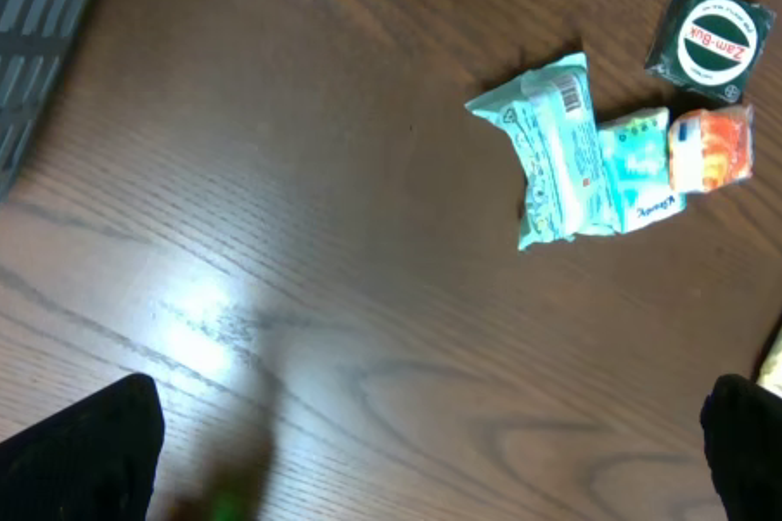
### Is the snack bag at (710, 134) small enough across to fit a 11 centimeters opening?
Yep.

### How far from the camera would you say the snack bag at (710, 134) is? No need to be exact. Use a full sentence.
The snack bag at (710, 134) sits 35 centimeters from the camera.

